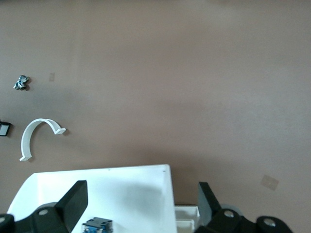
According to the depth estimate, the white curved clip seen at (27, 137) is 63.8 cm from the camera.
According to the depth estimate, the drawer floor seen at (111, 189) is 28.8 cm from the camera.
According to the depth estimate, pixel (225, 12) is 45.7 cm from the camera.
